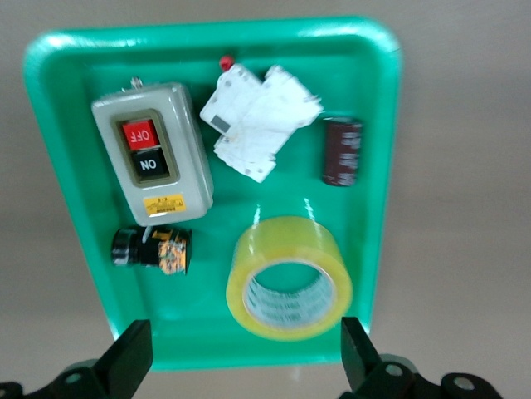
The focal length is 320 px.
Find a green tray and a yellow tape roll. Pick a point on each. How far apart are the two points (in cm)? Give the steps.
Green tray: at (345, 57), depth ~ 24.1 cm
Yellow tape roll: at (274, 315), depth ~ 31.6 cm
Gap in the image plane ~ 22.6 cm
Depth gap = 31.6 - 24.1 = 7.5 cm
Straight-line distance = sqrt(gap in the image plane**2 + depth gap**2) = sqrt(22.6**2 + 7.5**2) = 23.8 cm
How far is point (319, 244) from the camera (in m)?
0.275
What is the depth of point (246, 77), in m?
0.218
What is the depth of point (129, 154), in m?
0.223
